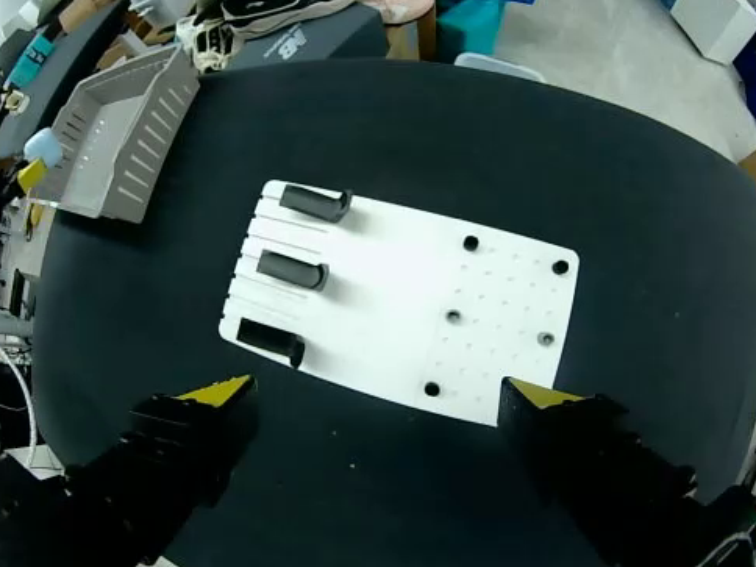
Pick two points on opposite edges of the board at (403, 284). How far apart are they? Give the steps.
Real size: about 16.0 cm
Edges: (376, 397), (422, 211)
Apparent size = sqrt((422 - 376)^2 + (397 - 211)^2) = 192 px
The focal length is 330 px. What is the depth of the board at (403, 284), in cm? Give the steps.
Distance from the camera = focal length * real size / apparent size = 330 * 16.0 / 192 = 27.5 cm
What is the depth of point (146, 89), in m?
0.38
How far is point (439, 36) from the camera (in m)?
0.94
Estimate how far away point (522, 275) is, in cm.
25.4
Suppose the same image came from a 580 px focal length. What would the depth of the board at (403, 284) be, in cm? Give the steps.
Distance from the camera = focal length * real size / apparent size = 580 * 16.0 / 192 = 48.3 cm
